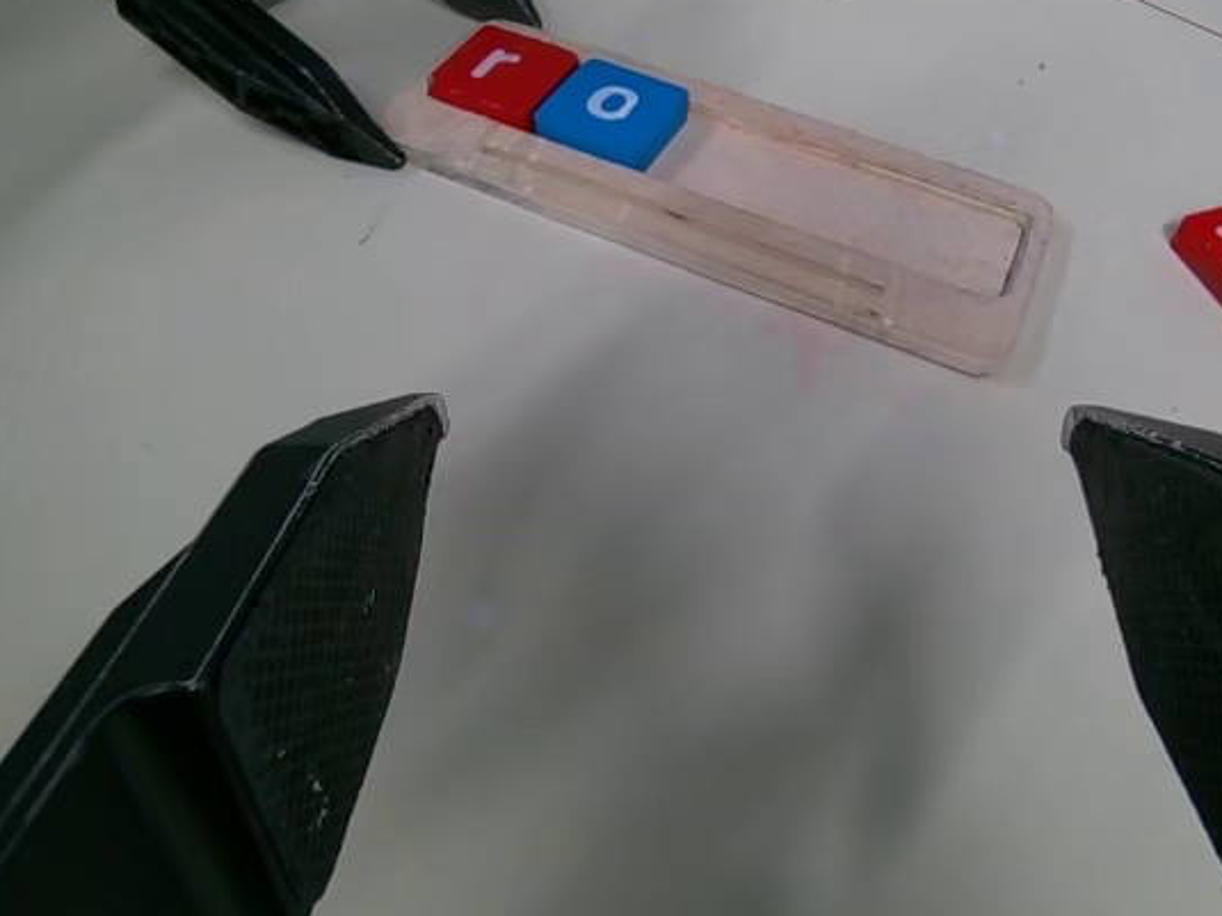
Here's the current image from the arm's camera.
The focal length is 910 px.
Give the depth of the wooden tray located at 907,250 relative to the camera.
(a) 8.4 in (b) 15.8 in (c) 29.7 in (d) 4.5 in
(a) 8.4 in
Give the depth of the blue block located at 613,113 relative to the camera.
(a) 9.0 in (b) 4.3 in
(a) 9.0 in
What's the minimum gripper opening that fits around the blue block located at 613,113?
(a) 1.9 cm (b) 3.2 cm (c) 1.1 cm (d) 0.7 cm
(b) 3.2 cm
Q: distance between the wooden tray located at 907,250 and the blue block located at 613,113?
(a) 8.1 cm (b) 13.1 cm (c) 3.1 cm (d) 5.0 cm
(a) 8.1 cm
